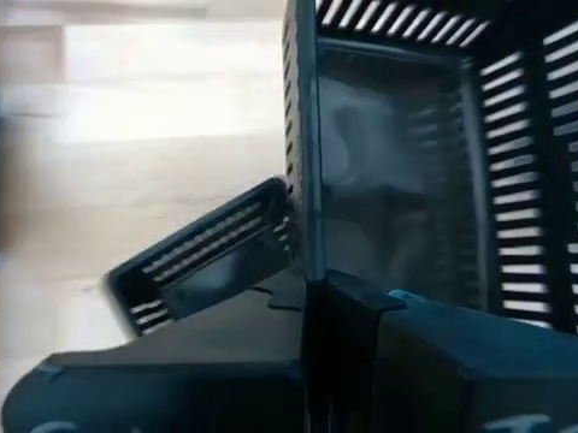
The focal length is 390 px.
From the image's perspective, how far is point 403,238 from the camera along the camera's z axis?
16.7 cm

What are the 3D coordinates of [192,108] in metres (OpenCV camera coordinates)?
(-0.069, -0.077, 0.274)

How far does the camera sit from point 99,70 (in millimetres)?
272

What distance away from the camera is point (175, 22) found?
0.285 m

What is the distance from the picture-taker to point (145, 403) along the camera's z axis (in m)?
0.034

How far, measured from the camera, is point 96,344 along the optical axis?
237 mm

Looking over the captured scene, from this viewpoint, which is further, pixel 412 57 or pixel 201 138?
pixel 201 138

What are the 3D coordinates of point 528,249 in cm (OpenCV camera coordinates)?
(9.6, 1.3, 16.1)

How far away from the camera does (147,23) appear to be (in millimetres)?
282

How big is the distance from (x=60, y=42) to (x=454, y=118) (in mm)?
270

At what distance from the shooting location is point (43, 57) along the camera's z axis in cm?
26.9

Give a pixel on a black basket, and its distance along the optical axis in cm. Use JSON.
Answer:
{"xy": [444, 156], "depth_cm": 17.5}

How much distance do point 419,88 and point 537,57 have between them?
0.045 metres

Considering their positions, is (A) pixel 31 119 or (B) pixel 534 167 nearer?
(B) pixel 534 167

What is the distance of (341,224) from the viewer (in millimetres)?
161

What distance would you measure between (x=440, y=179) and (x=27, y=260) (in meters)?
0.249

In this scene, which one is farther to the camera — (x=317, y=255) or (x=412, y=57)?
(x=412, y=57)

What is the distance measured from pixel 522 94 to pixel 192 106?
200 millimetres
